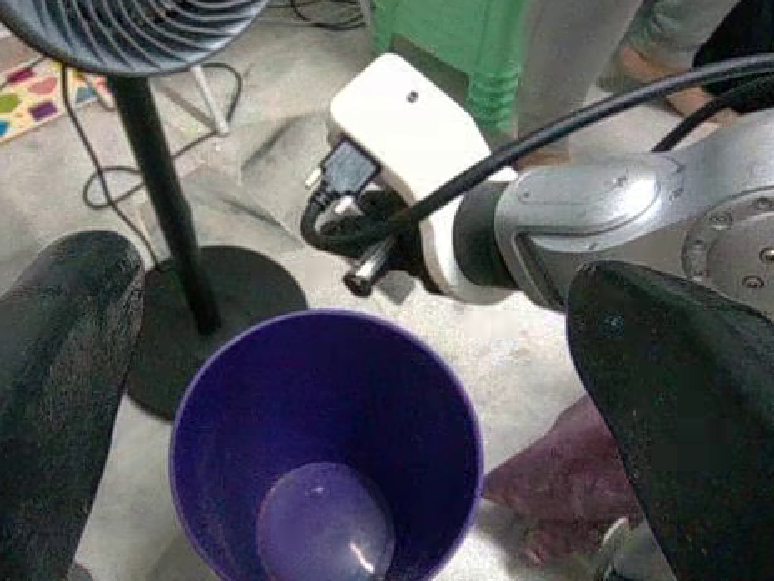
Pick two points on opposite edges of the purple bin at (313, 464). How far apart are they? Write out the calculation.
True size ≈ 26.6 cm
Edge pixels: (170, 464), (481, 464)
Apparent size = 481 − 170 = 311 px
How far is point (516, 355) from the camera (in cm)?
93.8
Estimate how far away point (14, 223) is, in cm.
109.1
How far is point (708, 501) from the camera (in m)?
0.07
